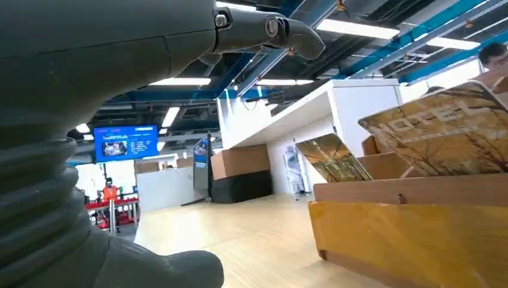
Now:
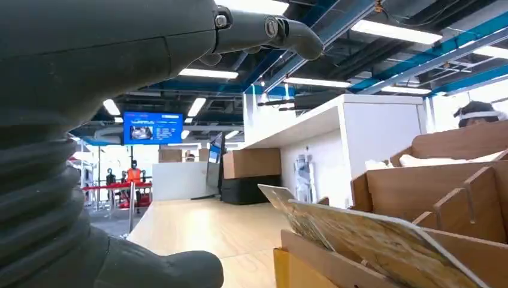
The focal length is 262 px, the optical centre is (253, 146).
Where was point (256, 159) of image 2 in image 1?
[245, 157]
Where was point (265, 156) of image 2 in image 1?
[253, 152]
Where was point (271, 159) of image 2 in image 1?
[260, 155]
